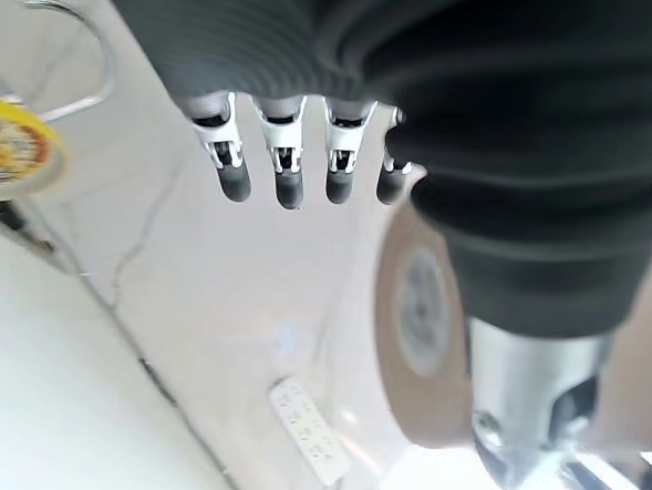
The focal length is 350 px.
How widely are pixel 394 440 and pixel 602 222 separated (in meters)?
0.796

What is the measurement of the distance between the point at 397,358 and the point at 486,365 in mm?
113

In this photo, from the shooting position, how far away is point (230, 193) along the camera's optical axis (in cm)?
17.9

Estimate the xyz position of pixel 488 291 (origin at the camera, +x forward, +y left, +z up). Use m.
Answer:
(0.082, -0.039, -0.011)

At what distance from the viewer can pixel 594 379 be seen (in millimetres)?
88

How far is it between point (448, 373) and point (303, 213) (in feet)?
2.267

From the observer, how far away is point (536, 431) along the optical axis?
0.104m

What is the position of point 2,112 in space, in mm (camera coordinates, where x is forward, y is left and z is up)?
(401, 355, 145)

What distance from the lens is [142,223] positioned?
72.9 centimetres

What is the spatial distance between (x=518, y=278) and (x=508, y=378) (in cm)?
3.7

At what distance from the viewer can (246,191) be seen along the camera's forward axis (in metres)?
0.179

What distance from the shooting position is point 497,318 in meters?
0.085

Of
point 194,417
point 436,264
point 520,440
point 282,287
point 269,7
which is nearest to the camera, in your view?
point 269,7

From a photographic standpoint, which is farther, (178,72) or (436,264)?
(436,264)

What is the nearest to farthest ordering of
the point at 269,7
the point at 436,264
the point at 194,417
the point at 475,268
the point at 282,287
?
the point at 269,7, the point at 475,268, the point at 436,264, the point at 194,417, the point at 282,287

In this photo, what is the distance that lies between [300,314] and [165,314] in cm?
26.9

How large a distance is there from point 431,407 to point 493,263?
13.2cm

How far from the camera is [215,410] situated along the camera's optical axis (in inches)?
25.75

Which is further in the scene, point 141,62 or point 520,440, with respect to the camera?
point 141,62

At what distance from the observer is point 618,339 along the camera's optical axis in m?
0.110

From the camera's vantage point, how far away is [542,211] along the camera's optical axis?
0.209ft

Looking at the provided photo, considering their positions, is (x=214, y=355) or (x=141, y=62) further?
(x=141, y=62)

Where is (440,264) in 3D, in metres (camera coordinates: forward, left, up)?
(0.165, -0.055, -0.009)
